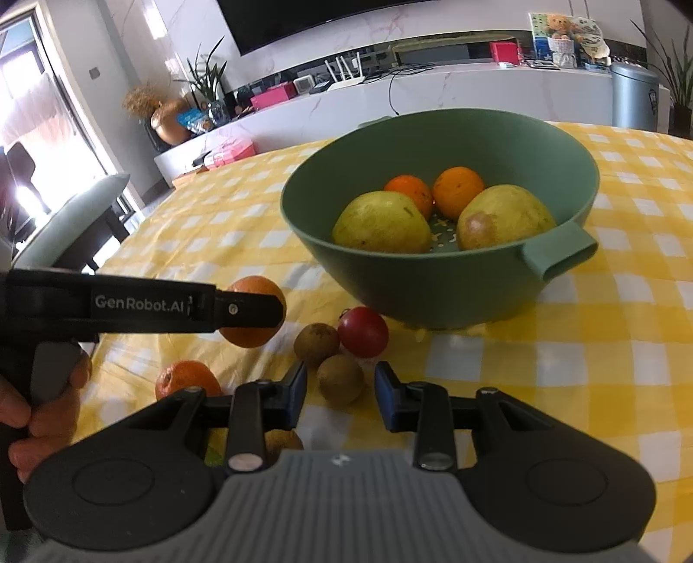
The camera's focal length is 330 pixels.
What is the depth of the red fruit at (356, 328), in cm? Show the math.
Physical size ≈ 3.1 cm
Opposite edges: (341, 316), (384, 349)
Size in the image = √((384 - 341)² + (349 - 316)²) = 54 px
Distance = focal length × physical size / size in the image = 330 × 3.1 / 54 = 18.9 cm
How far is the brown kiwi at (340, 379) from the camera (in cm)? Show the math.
Physical size ≈ 2.7 cm
Opposite edges: (324, 360), (357, 399)
Size in the image = √((357 - 324)² + (399 - 360)²) = 51 px
Distance = focal length × physical size / size in the image = 330 × 2.7 / 51 = 17.5 cm
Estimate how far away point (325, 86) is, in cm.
154.1
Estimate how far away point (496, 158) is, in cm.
22.8
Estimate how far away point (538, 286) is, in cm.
14.1
